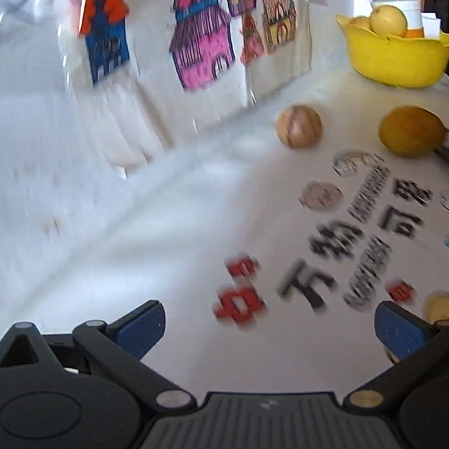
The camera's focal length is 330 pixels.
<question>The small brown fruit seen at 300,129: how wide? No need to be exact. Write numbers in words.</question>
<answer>five centimetres</answer>
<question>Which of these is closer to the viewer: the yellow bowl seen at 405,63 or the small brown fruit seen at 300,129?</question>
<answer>the small brown fruit</answer>
